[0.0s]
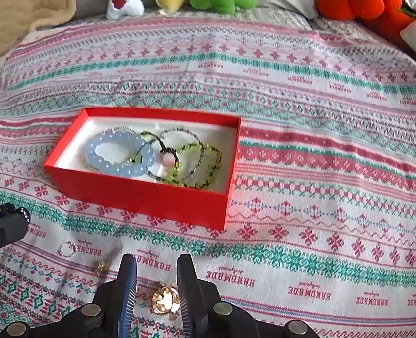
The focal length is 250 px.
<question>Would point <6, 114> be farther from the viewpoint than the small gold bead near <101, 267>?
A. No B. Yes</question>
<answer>B</answer>
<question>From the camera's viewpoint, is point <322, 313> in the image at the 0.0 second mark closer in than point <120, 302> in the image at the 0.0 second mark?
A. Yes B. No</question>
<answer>B</answer>
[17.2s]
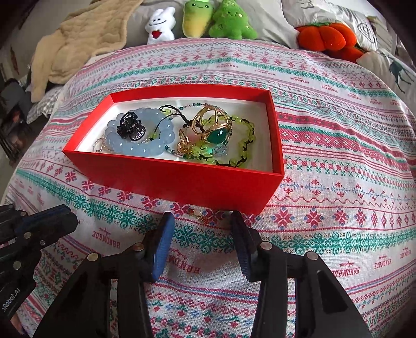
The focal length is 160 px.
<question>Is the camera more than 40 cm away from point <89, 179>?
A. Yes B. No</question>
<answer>B</answer>
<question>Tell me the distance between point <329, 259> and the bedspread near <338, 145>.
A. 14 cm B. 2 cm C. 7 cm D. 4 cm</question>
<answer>A</answer>
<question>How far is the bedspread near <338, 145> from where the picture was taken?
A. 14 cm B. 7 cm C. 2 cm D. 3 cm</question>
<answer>A</answer>
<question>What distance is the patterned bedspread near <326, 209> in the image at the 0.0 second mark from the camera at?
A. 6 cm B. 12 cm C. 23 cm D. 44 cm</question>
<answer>C</answer>
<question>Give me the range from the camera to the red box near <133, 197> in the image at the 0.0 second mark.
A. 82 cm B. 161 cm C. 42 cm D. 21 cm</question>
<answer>D</answer>
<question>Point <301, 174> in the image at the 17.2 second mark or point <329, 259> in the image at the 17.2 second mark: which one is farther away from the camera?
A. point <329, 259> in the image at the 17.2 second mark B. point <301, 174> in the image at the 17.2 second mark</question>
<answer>B</answer>
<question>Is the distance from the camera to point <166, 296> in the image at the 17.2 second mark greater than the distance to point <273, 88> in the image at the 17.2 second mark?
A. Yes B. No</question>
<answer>B</answer>
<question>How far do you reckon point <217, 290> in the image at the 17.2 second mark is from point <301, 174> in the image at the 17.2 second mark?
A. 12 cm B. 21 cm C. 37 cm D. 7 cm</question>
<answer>A</answer>
